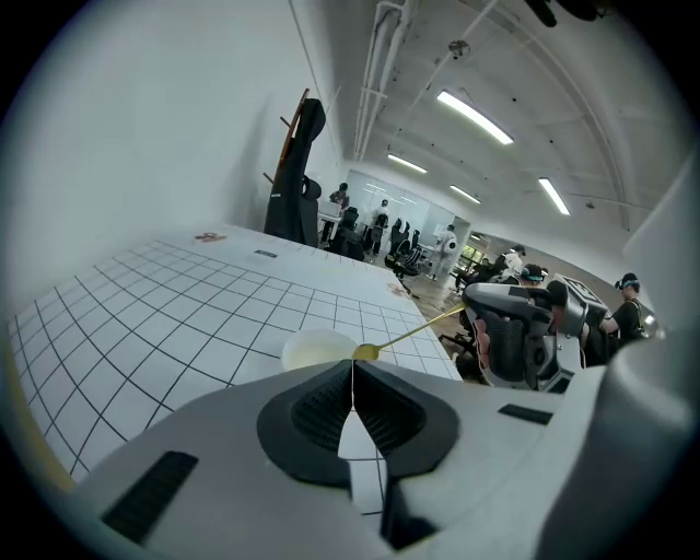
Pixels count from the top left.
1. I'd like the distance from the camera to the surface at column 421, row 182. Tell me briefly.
Roughly 4.51 metres.
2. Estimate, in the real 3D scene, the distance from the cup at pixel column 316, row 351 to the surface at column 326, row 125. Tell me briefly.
Roughly 2.82 metres.
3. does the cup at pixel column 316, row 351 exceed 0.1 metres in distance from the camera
yes
